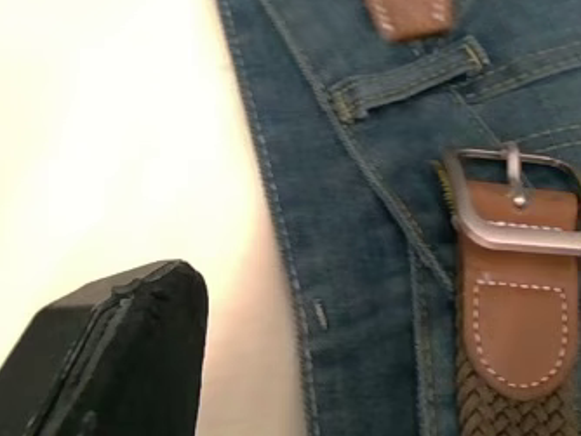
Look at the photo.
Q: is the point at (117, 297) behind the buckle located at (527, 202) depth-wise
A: No.
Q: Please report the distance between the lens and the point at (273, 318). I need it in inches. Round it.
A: Around 8 in.
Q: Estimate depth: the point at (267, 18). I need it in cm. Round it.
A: Around 24 cm.
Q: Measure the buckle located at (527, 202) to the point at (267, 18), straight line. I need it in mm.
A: Around 113 mm.
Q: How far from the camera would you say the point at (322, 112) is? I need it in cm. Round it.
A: Around 22 cm.
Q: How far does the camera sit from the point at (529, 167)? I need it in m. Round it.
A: Around 0.19 m.
